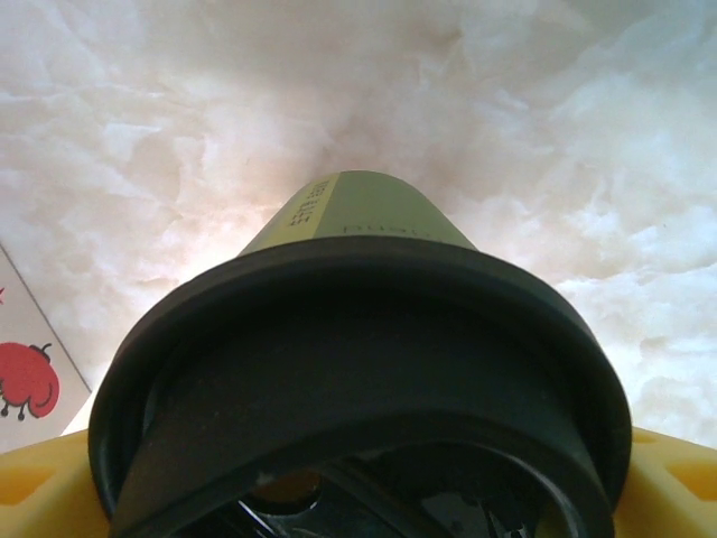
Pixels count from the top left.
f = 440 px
(1) hey which is further back, the surface at (202, 43) or the surface at (574, 294)
Solution: The surface at (574, 294)
(2) Would the surface at (410, 96) be more than 8 centimetres from the camera in this shot? (Y/N)
Solution: Y
(3) Now find how far the surface at (202, 43) is from the surface at (75, 465). Measure in cm.
Solution: About 14.1 centimetres
(4) The surface at (75, 465) and the surface at (170, 47): which of them is farther from the lens?
Solution: The surface at (170, 47)
(5) So how far away from us is the surface at (644, 140) in this picture in cm?
Solution: About 16.8 centimetres
